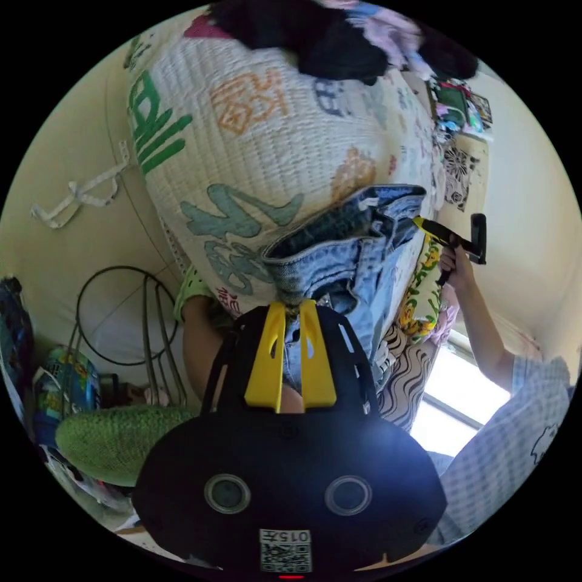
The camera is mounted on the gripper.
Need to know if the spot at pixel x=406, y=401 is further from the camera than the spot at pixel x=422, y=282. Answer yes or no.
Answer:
no
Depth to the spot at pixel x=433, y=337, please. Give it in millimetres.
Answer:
1268mm
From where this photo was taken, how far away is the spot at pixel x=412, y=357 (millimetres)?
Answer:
1128mm
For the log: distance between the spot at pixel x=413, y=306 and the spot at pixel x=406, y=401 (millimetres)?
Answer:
712mm
